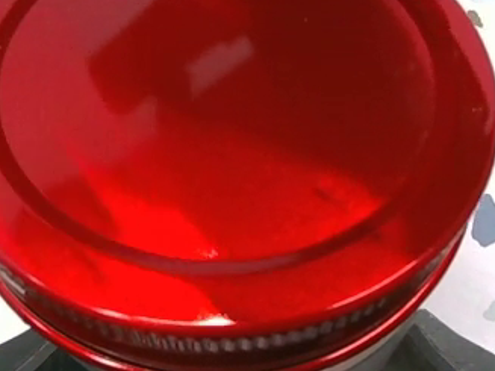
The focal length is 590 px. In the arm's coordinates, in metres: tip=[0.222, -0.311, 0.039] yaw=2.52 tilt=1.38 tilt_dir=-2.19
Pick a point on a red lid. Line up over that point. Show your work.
Red lid: pixel (217, 111)
Spot straight below the gripper: (249, 300)
Gap right in the image ≈ 0.002 m
Gap up in the image ≈ -0.016 m (as if seen from straight overhead; perspective puts the point's pixel above the landing spot)
Image right, in the arm's axes = (cos(yaw), sin(yaw)) = (cos(2.52), sin(2.52)) = (-0.813, 0.582)
Image up, in the arm's axes = (-sin(yaw), cos(yaw)) = (-0.582, -0.813)
Move = gap right × image right + gap up × image up = 0.002 × (-0.813, 0.582) + (-0.016) × (-0.582, -0.813) = (0.008, 0.014) m
Goal = tip + move = (0.222, -0.311) + (0.008, 0.014) = (0.230, -0.297) m
Distance to move = √(0.008² + 0.014²) = 0.016 m
Lined up before the move (within 0.02 m)? 0.016 < 0.02, so yes
